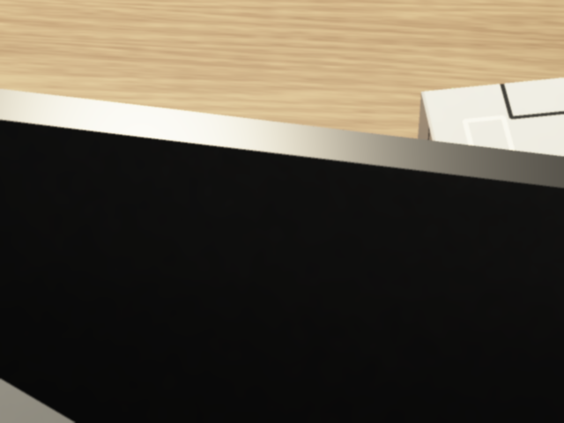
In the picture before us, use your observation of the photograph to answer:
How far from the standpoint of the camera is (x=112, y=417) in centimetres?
45.0

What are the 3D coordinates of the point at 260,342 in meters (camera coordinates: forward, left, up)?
(0.410, 0.005, -0.032)

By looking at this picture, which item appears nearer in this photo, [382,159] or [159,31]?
[382,159]

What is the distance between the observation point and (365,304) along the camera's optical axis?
391 mm

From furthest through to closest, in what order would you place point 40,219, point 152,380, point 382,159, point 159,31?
point 159,31 > point 152,380 > point 40,219 > point 382,159

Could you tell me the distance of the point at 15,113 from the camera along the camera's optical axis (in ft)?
1.188

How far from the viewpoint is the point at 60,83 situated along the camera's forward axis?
600 millimetres

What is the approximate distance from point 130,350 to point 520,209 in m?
0.117

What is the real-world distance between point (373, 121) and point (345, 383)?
18.5 cm

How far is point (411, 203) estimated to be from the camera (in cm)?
35.9

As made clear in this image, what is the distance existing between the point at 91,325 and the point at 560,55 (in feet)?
0.829

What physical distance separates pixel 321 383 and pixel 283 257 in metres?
0.051

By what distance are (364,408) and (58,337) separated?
7.9 cm

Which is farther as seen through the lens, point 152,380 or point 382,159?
point 152,380

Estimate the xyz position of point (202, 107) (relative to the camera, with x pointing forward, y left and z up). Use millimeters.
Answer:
(592, 28, 37)

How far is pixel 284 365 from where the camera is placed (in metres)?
0.416

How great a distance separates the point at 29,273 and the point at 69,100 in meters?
0.058

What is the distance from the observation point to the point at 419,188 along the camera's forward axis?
13.98 inches

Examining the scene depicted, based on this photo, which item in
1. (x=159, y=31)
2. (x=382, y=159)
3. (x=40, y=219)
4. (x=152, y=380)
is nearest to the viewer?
(x=382, y=159)

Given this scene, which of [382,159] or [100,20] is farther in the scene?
[100,20]

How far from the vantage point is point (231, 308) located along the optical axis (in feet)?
1.317

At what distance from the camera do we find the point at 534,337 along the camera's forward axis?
390 mm

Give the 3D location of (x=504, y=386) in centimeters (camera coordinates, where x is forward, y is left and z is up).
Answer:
(40.7, -5.4, -4.2)
